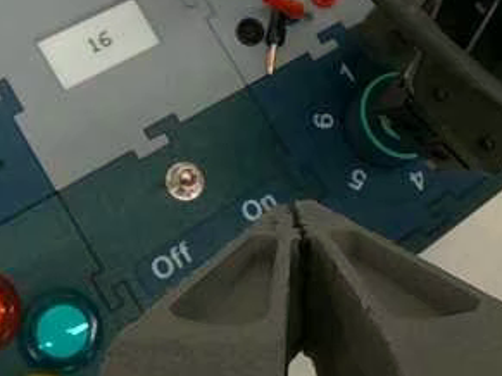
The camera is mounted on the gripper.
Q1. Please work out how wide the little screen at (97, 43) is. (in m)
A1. roughly 0.026 m

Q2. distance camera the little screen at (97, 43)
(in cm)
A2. roughly 33.8 cm

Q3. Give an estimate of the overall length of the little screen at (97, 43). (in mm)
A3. roughly 49 mm

